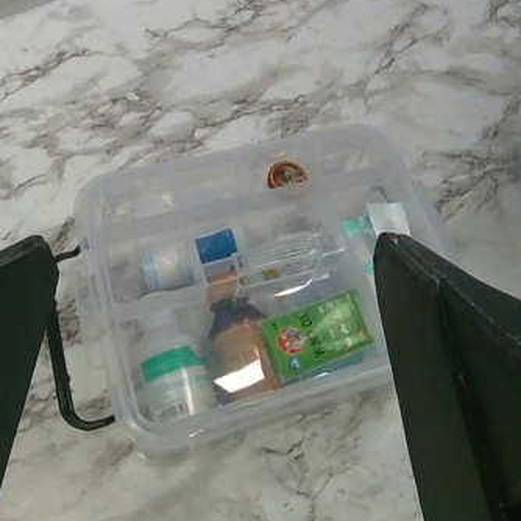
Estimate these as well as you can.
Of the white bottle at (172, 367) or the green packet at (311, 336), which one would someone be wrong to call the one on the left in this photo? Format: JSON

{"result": "the green packet"}

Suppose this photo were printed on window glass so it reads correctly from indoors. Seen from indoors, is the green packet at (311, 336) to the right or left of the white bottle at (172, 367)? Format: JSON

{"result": "right"}

